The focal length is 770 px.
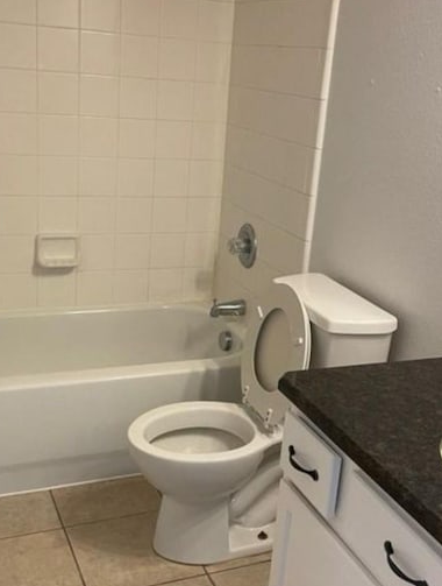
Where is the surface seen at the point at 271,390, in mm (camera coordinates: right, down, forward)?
(151, 290, 2282)

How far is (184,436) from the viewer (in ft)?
7.95

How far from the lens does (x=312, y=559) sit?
1.51 metres

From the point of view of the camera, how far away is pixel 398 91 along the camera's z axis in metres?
2.05

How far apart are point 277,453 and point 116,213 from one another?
4.14 feet

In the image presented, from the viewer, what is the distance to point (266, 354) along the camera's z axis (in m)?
2.31

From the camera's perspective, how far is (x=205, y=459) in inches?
83.3

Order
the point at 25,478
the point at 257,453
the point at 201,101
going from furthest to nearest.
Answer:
1. the point at 201,101
2. the point at 25,478
3. the point at 257,453

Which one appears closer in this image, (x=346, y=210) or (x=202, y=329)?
(x=346, y=210)

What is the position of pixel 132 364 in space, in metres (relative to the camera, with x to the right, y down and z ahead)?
(-0.37, 0.30, 3.23)

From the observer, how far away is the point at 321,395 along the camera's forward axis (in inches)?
57.6

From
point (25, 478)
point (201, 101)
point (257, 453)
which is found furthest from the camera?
point (201, 101)

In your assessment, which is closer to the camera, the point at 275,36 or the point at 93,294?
the point at 275,36

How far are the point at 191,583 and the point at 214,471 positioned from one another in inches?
14.1

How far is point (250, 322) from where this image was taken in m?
2.41

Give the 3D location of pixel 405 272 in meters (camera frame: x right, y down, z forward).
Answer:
(0.49, -0.06, 2.05)

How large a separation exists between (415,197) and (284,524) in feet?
2.98

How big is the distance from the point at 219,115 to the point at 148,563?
69.0 inches

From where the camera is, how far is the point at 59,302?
3152 millimetres

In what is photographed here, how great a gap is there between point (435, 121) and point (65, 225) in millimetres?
1641

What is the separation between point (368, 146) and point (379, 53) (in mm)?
255

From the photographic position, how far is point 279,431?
2.26 m
